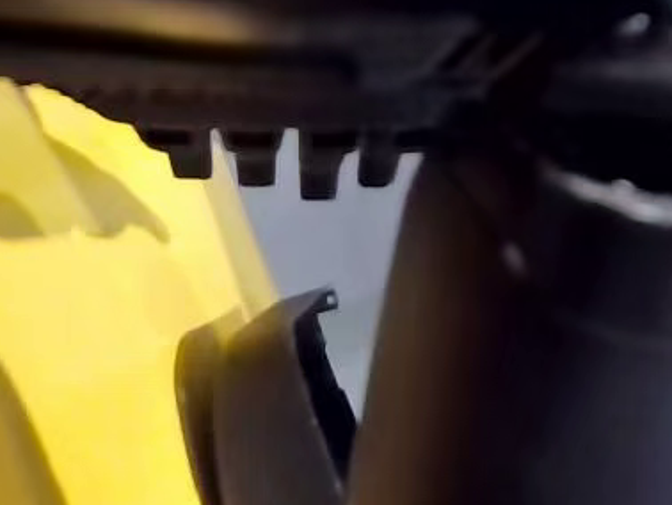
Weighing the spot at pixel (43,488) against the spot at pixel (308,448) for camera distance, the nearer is the spot at pixel (43,488).
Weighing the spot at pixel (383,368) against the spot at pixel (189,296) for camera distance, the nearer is the spot at pixel (383,368).
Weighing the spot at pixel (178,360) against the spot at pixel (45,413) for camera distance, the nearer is the spot at pixel (45,413).
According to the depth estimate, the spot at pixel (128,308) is 6.0 inches from the camera.
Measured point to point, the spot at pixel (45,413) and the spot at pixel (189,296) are 4.0 inches apart.
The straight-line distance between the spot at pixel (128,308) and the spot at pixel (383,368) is 4.2 inches.
